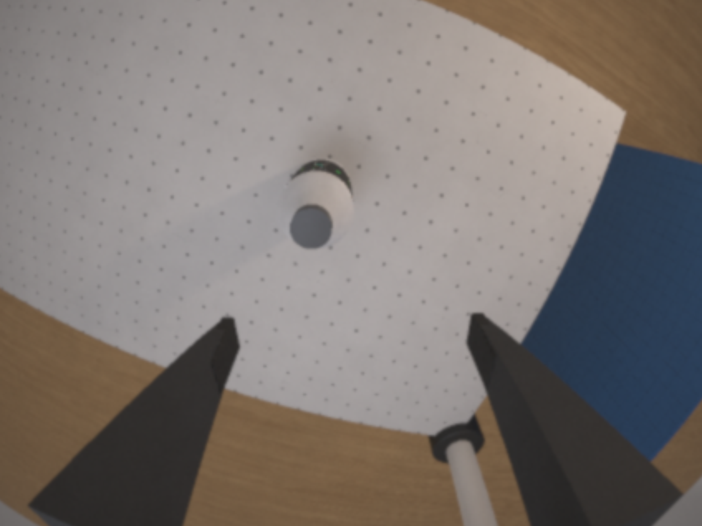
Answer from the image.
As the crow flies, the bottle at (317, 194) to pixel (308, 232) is 33 millimetres.
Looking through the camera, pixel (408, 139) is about 370 millimetres away.
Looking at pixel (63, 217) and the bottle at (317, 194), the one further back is pixel (63, 217).
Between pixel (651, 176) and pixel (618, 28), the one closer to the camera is pixel (651, 176).
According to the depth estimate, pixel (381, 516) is 1697 millimetres from the camera.
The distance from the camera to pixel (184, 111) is 350 millimetres.
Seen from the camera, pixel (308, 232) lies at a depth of 258 millimetres.
